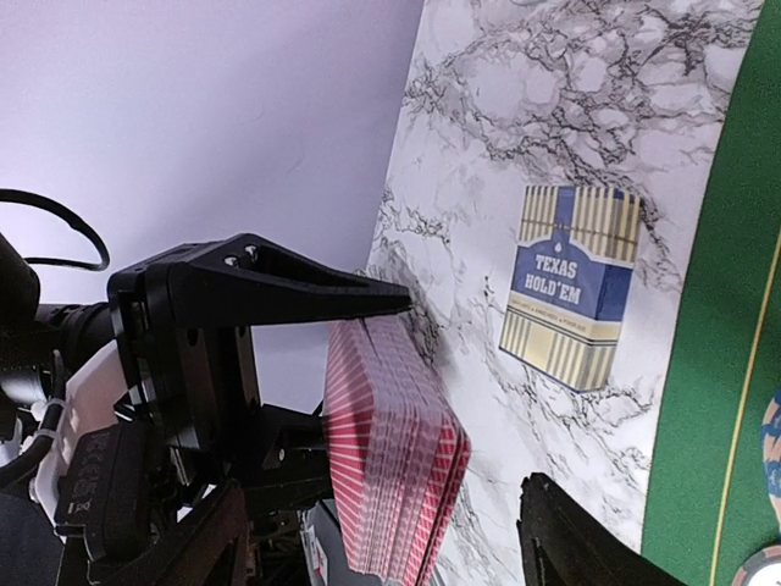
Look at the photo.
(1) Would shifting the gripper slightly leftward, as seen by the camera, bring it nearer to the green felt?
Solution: no
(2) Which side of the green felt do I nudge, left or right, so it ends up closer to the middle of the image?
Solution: right
